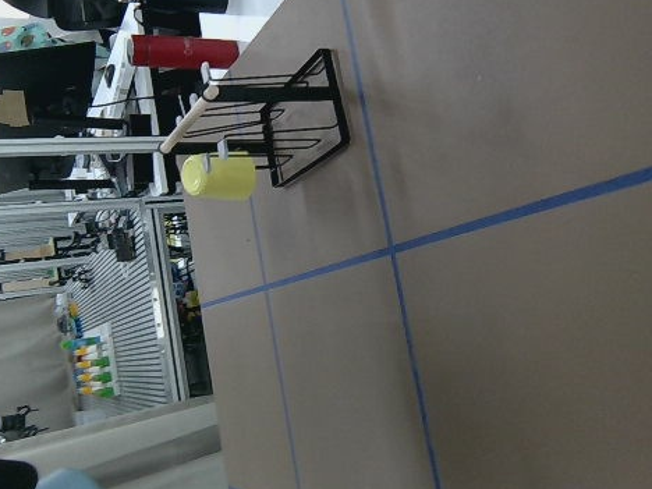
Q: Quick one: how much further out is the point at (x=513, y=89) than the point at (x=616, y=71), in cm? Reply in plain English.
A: 9.1 centimeters behind.
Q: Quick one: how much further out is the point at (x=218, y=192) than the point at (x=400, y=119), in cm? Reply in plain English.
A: 18.0 centimeters behind.
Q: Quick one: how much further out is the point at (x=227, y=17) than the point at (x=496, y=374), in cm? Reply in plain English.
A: 77.5 centimeters behind.
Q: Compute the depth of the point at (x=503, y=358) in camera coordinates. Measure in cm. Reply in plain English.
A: Around 61.2 centimeters.
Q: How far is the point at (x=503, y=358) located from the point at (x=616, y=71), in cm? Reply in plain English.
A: approx 27.7 centimeters
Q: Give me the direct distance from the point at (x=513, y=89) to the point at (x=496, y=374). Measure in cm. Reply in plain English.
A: About 26.8 centimeters, straight-line.
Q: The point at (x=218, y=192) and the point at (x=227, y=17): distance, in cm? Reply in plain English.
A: Roughly 66.5 centimeters.
